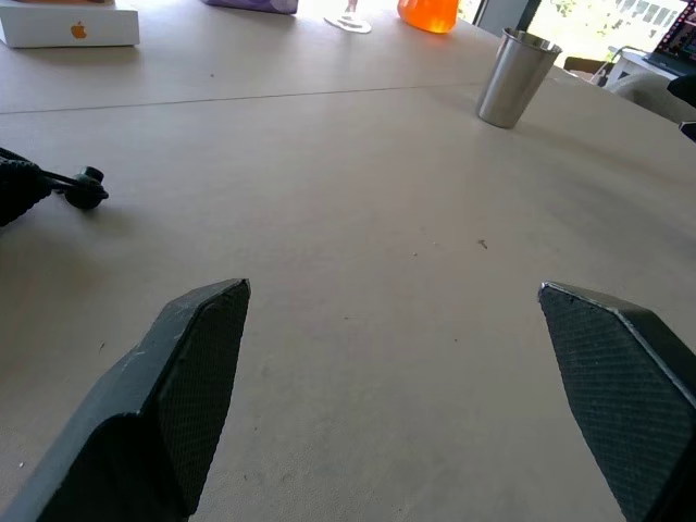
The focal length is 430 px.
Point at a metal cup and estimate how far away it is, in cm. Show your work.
Position in the image: (525, 57)
Edges: (498, 127), (534, 36)
Size in the image = sqrt((534 - 498)^2 + (127 - 36)^2) = 98 px
Real size: about 8.7 cm
Distance = focal length * real size / size in the image = 430 * 8.7 / 98 = 38.2 cm
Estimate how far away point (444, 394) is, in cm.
16.6
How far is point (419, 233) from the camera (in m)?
0.244
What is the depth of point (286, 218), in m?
0.225
